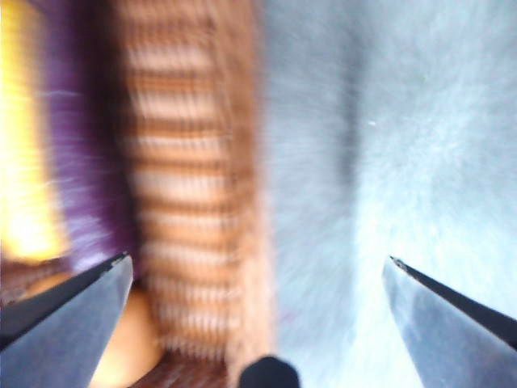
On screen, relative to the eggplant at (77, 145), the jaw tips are lower.
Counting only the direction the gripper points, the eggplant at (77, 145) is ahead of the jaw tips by 0.036 meters.
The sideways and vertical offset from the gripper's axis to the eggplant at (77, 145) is 0.079 meters left and 0.035 meters up.
